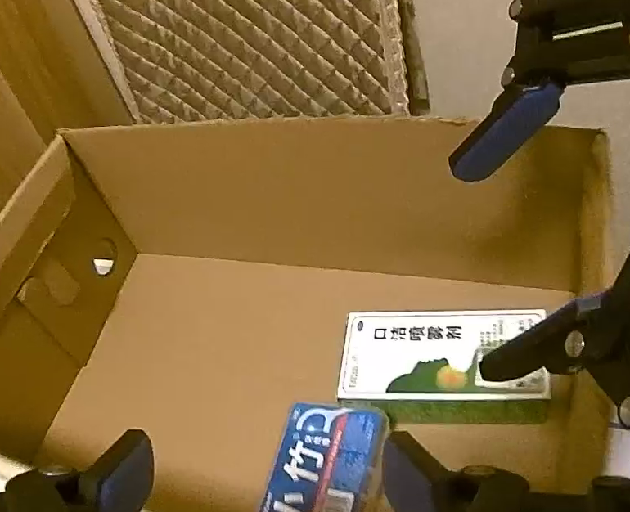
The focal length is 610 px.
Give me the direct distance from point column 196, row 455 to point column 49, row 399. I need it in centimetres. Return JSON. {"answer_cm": 12}
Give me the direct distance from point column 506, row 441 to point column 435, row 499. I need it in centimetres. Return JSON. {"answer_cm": 21}
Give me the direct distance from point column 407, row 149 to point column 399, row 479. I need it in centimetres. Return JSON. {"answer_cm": 20}
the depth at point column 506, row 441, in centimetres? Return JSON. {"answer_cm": 29}
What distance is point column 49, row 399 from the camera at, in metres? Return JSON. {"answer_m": 0.37}
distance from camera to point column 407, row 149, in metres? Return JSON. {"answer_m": 0.29}
